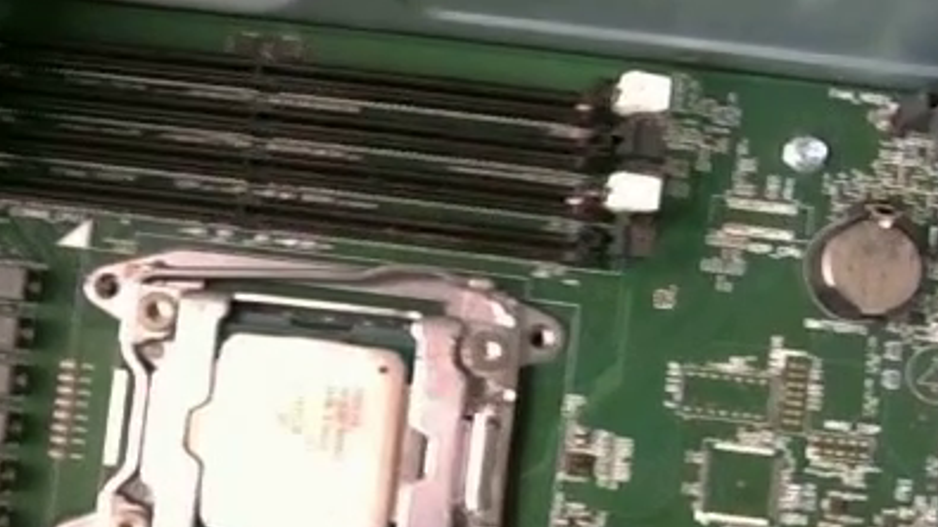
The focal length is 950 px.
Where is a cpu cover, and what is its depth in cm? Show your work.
Location: (471, 426)
Endpoints: (112, 414), (506, 464)
Apparent size = √((506 - 112)² + (464 - 414)²) = 397 px
Real size ≈ 8.3 cm
Depth = focal length × real size / apparent size = 950 × 8.3 / 397 = 19.9 cm
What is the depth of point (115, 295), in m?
0.205
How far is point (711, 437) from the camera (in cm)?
20.0
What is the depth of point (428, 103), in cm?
20.3
